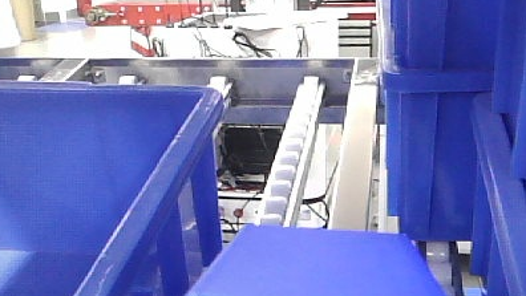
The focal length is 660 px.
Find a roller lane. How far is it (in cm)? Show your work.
Pixel: (292, 158)
Opposite edges: (278, 148), (311, 155)
Apparent size = sqrt((311 - 278)**2 + (155 - 148)**2) = 34 px
True size ~ 4.3 cm
Distance from the camera = focal length * true size / apparent size = 660 * 4.3 / 34 = 83.5 cm
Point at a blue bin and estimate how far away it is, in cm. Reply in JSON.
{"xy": [40, 263], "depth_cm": 62.8}
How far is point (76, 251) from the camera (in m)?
0.64
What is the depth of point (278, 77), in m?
1.02
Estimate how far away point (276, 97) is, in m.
1.04
